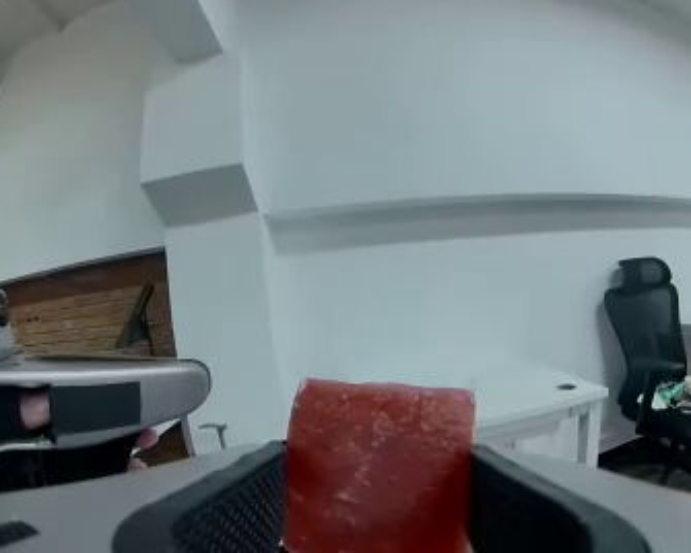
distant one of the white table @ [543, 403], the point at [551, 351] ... the point at [551, 351]
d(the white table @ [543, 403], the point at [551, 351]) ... 67.9 cm
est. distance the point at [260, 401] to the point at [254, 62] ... 140.6 cm
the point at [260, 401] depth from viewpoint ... 110.3 cm
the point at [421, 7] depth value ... 123.1 cm
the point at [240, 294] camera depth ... 113.3 cm
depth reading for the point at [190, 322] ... 113.5 cm
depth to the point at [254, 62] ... 123.0 cm
